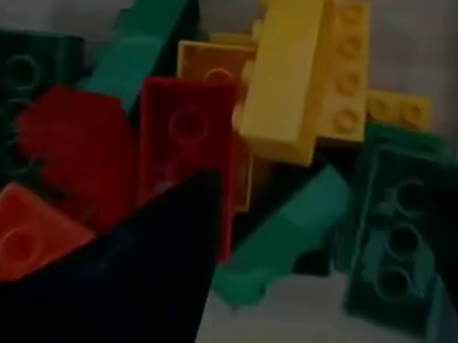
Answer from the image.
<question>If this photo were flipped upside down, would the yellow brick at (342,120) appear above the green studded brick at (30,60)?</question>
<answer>yes</answer>
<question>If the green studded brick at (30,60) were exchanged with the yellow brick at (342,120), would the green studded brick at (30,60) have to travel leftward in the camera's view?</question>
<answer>no</answer>
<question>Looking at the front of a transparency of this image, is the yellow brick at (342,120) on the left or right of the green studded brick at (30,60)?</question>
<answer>right</answer>
